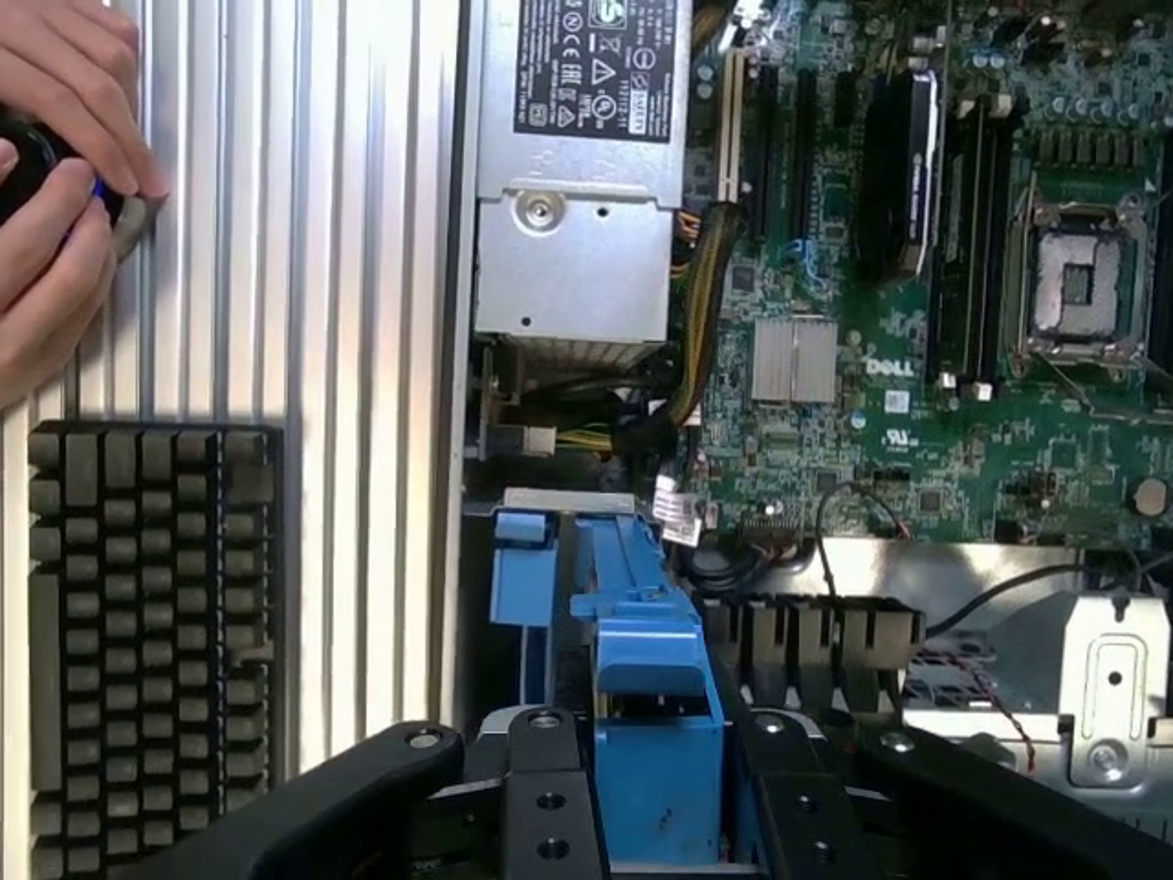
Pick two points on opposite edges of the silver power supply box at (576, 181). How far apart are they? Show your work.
True size ≈ 6.6 cm
Opposite edges: (477, 178), (680, 186)
Apparent size = √((680 − 477)² + (186 − 178)²) = 203 px
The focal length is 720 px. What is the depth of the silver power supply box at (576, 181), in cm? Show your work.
Distance = focal length × true size / apparent size = 720 × 6.6 / 203 = 23.4 cm
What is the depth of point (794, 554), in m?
0.40
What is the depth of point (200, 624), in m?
0.37
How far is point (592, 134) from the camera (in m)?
0.23
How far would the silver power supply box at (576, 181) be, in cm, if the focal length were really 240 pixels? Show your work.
Distance = focal length × true size / apparent size = 240 × 6.6 / 203 = 7.8 cm
